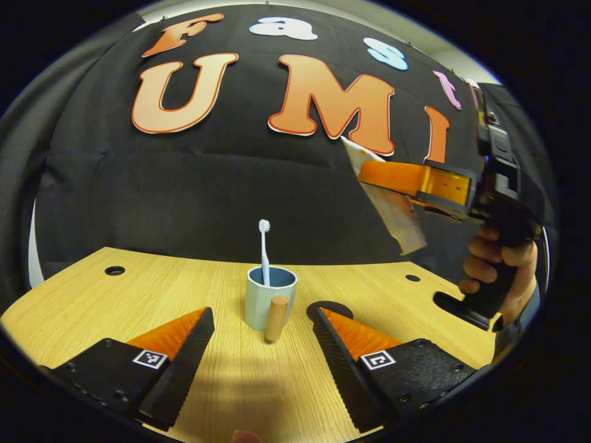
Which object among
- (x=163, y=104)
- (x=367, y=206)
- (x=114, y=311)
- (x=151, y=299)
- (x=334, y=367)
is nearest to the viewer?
(x=334, y=367)

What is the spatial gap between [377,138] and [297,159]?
0.263 meters

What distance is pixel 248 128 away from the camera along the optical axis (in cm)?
43.0

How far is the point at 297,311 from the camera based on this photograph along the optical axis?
0.362 meters

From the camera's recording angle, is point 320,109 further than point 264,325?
Yes

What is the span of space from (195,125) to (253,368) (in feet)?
1.913

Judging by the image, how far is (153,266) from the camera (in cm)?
40.4

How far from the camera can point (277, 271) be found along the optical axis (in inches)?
13.14

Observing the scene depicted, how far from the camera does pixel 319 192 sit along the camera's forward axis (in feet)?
1.734

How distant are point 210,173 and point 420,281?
2.467 feet

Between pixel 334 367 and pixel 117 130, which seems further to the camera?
pixel 117 130

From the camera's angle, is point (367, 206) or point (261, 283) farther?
point (367, 206)

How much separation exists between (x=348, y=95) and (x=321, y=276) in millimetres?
596

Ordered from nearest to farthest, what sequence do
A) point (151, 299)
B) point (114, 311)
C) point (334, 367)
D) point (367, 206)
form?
point (334, 367)
point (114, 311)
point (151, 299)
point (367, 206)

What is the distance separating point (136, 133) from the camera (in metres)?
0.350

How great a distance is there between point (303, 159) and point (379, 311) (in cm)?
45.9

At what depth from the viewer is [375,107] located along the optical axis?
1.540 ft

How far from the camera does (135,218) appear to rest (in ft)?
1.384

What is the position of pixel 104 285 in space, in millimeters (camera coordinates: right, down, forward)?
(-416, 163, 258)

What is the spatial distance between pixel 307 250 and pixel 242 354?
15.50 inches

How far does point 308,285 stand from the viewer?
0.477 meters

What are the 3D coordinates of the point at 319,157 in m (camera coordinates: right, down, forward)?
(0.069, -0.190, 0.495)

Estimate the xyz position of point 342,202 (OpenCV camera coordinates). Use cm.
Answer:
(13.7, -6.1, 55.6)
